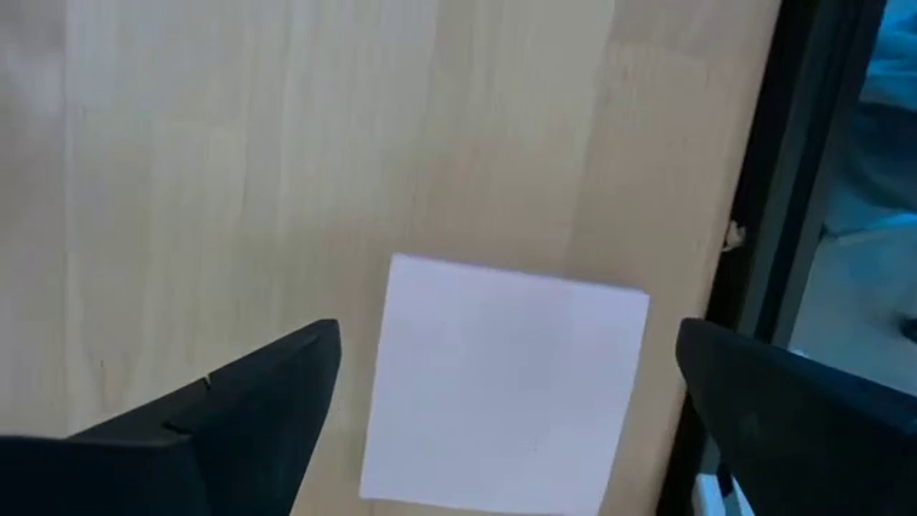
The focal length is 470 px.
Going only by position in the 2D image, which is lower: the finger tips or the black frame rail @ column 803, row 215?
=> The finger tips.
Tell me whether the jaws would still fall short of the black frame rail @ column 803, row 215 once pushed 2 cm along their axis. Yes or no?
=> Yes.
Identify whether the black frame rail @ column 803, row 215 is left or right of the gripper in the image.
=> Right.
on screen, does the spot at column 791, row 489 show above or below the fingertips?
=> Below.
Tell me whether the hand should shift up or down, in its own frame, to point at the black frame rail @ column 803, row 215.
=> Up.
